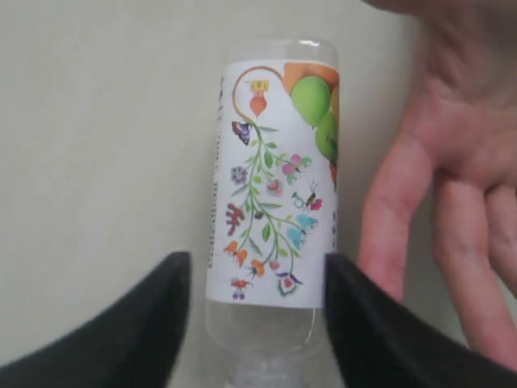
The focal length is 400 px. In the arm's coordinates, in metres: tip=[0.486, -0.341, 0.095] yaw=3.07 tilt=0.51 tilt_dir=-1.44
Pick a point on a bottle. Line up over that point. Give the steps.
Bottle: at (271, 186)
Going straight down, the gripper lands at: (275, 265)
Gap right in the picture ≈ -0.003 m
Gap up in the picture ≈ 0.036 m
Picture right, in the arm's axes = (cos(yaw), sin(yaw)) = (cos(3.07), sin(3.07)) = (-0.997, 0.072)
Picture up, in the arm's axes = (-sin(yaw), cos(yaw)) = (-0.072, -0.997)
Move = gap right × picture right + gap up × picture up = -0.003 × (-0.997, 0.072) + 0.036 × (-0.072, -0.997) = (0.000, -0.036) m
Goal = tip + move = (0.486, -0.341) + (0.000, -0.036) = (0.486, -0.377) m
Distance to move = √(0.000² + (-0.036)²) = 0.036 m
Lined up before the move (within 0.02 m)? 0.036 ≥ 0.02, so no
